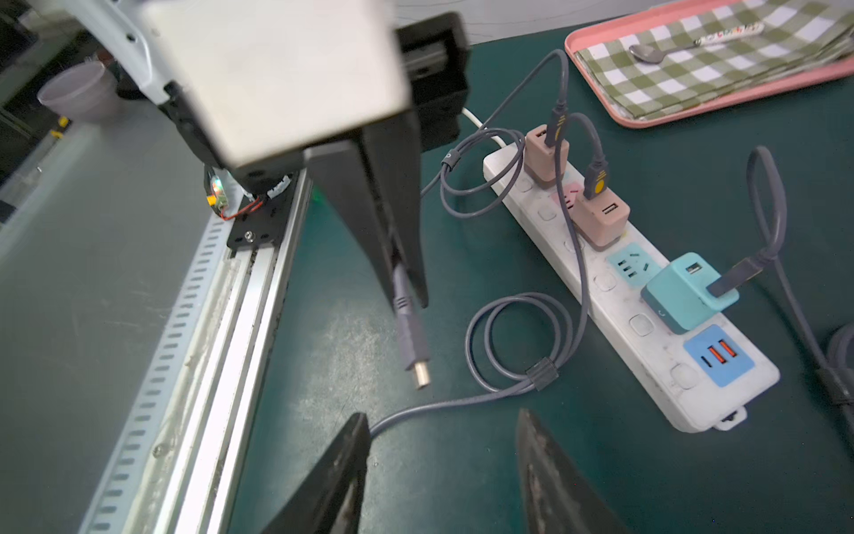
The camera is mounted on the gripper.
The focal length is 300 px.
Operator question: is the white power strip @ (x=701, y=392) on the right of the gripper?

Yes.

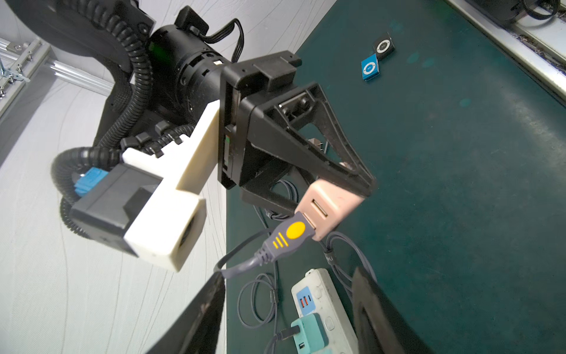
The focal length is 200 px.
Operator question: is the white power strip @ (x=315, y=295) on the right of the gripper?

Yes.

